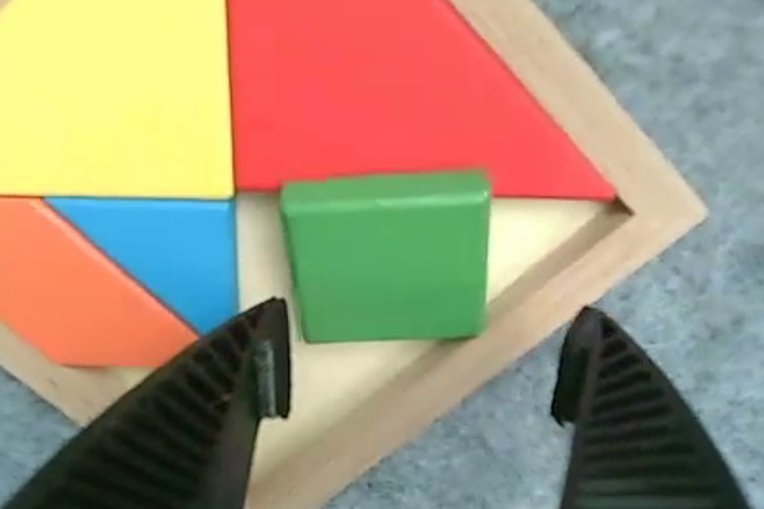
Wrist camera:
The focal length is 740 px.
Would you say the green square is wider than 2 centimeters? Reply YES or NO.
YES

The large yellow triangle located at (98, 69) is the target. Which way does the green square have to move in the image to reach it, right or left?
left

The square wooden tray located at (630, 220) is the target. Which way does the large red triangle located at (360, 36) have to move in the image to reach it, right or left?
right

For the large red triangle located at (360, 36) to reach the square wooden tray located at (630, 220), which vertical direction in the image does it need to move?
down

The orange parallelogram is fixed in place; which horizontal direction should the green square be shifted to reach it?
left

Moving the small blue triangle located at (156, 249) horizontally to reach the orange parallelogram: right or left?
left

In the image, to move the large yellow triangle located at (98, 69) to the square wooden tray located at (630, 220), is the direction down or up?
down

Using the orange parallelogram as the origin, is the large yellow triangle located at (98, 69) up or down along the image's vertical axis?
up

